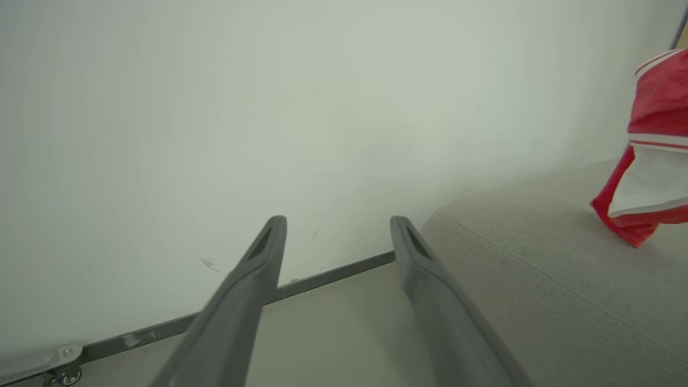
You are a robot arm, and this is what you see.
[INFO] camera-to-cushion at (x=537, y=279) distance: 0.366 meters
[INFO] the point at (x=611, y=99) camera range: 1.052 meters
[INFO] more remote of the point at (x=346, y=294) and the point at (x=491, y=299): the point at (x=346, y=294)
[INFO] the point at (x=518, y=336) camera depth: 0.377 meters
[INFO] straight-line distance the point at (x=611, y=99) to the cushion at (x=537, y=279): 1.246 meters
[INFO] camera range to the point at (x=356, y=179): 0.684 meters
